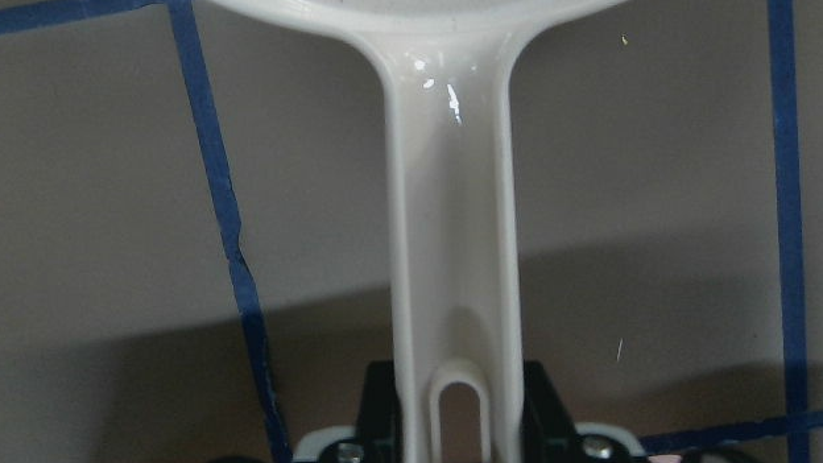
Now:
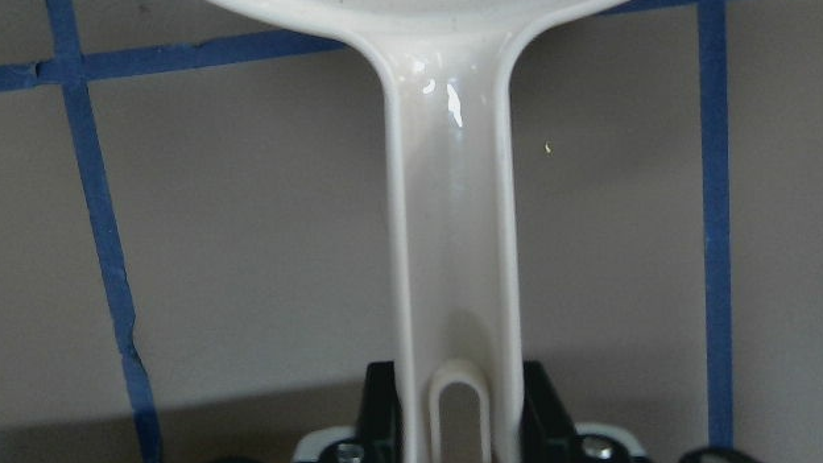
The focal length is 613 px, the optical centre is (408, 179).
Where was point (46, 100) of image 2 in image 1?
[154, 20]
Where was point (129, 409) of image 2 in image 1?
[237, 312]
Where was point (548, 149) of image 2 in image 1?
[624, 42]
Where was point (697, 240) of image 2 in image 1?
[766, 125]
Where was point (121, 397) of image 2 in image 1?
[229, 301]
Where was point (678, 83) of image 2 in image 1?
out of view
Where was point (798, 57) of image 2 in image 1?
out of view
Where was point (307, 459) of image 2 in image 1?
on the gripper
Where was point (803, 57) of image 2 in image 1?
out of view
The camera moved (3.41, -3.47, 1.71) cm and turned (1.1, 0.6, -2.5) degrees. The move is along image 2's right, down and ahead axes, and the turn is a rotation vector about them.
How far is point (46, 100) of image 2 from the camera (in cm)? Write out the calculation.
In image 1: (154, 20)
Lens distortion: small
With the camera's turn undone = (154, 20) rotated by (-1.1, -0.6, 2.5) degrees = (155, 21)
Shift in x = 155 - 46 = 109 px
Pixels from centre = 155 - 408 = -253 px
Depth = (focal length * move right - pixels from centre * move ahead) / shift = (613 * 3.41 - (-253) * 1.71) / 109 = (2090.33 - (-432.63)) / 109 = 2522.96 / 109 = 23.1 cm
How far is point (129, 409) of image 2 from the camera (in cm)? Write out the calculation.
In image 1: (237, 312)
Lens distortion: small
With the camera's turn undone = (237, 312) rotated by (-1.1, -0.6, 2.5) degrees = (223, 317)
Shift in x = 223 - 129 = 94 px
Pixels from centre = 223 - 408 = -185 px
Depth = (focal length * move right - pixels from centre * move ahead) / shift = (613 * 3.41 - (-185) * 1.71) / 94 = (2090.33 - (-316.35)) / 94 = 2406.68 / 94 = 25.6 cm
